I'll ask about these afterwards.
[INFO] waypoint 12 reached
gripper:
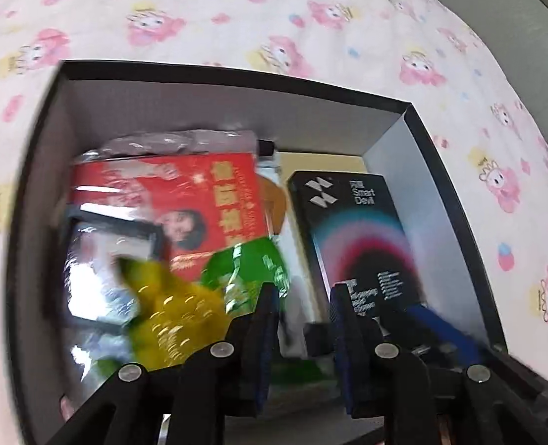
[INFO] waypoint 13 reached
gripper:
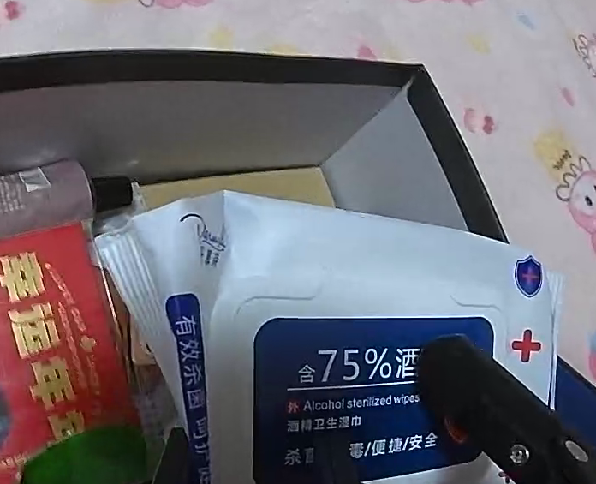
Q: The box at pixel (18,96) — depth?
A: Around 14 centimetres
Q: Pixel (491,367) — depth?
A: Around 12 centimetres
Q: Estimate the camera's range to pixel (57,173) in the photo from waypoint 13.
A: Around 18 centimetres
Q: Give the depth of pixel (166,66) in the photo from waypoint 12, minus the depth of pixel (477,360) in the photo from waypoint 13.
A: 5 centimetres
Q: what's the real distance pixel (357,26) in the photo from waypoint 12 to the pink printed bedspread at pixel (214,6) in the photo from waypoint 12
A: Around 24 centimetres
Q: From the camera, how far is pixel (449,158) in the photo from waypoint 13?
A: Around 22 centimetres
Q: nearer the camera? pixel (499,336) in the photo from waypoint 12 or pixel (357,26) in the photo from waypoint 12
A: Pixel (499,336) in the photo from waypoint 12
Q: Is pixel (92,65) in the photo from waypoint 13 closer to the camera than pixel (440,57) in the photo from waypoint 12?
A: Yes
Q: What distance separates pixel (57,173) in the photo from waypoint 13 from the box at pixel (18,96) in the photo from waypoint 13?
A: Around 4 centimetres
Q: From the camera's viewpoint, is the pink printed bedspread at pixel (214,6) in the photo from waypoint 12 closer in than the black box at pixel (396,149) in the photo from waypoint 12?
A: No
